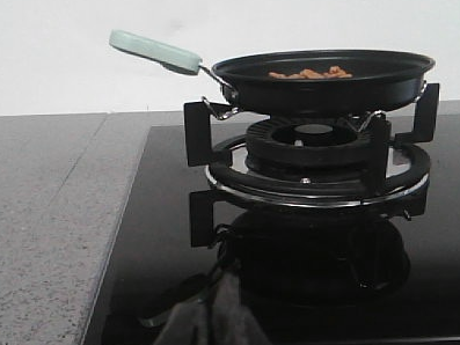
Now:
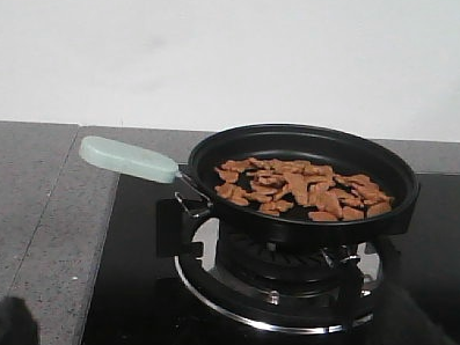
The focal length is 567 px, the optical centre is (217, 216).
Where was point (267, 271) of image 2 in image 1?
[296, 158]
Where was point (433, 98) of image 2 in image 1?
[445, 56]
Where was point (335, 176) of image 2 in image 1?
hidden
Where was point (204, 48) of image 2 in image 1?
[219, 26]
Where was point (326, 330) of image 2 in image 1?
[360, 203]
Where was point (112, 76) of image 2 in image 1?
[136, 62]
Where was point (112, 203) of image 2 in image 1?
[143, 152]
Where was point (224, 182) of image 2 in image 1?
hidden
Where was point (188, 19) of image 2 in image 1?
out of view
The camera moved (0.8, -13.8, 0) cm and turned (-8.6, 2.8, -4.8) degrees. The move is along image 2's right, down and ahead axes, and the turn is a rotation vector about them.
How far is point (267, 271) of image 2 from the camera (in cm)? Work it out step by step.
Same point in image 1: (296, 158)
Lens distortion: small
Corrected for the turn = (296, 158) rotated by (8.6, -2.8, 4.8) degrees = (278, 77)
Disparity in y = 77 - 271 = -194 px
Pixels from centre = 77 - 216 = -139 px
Depth = (focal length × move down - pixels from centre × move ahead) / disparity = (567 × (-13.8) - (-139) × 0) / (-194) = (-7824.6 - 0) / (-194) = -7824.6 / (-194) = 40.3 cm
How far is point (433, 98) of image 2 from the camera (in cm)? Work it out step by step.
Same point in image 1: (445, 56)
Lens distortion: small
Corrected for the turn = (445, 56) rotated by (8.6, -2.8, 4.8) degrees = (441, -17)
Disparity in y = -17 - 98 = -115 px
Pixels from centre = -17 - 216 = -233 px
Depth = (focal length × move down - pixels from centre × move ahead) / disparity = (567 × (-13.8) - (-233) × 0) / (-115) = (-7824.6 - 0) / (-115) = -7824.6 / (-115) = 68.0 cm
